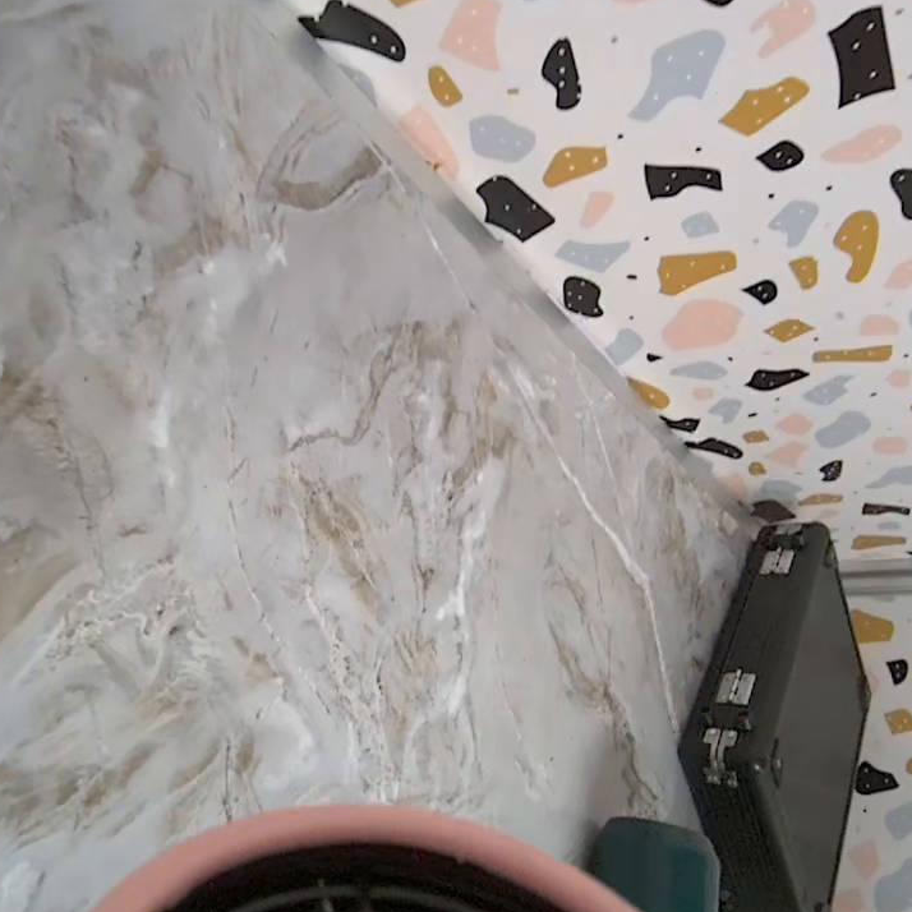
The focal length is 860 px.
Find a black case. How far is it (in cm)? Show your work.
Pixel: (782, 726)
Opposite edges: (740, 910), (810, 523)
Span in the image = √((810 − 740)² + (910 − 523)²) = 393 px
Actual span ≈ 31.2 cm
Depth = focal length × actual span ÷ span in the image = 860 × 31.2 ÷ 393 = 68.3 cm
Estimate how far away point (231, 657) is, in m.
0.34
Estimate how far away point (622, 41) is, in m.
0.40
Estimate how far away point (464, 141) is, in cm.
46.3
